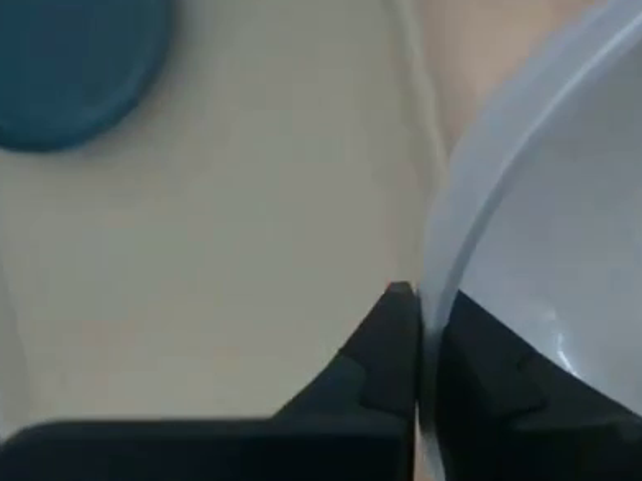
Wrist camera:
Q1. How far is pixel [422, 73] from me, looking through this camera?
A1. 12.8 inches

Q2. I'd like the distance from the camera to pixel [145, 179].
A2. 15.0 inches

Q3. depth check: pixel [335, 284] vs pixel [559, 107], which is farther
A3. pixel [335, 284]

